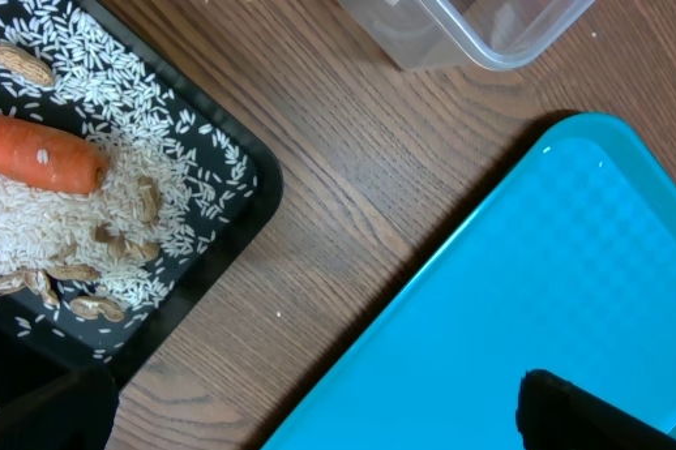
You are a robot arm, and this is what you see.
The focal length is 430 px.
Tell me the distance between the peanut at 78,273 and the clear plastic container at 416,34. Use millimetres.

about 216 millimeters

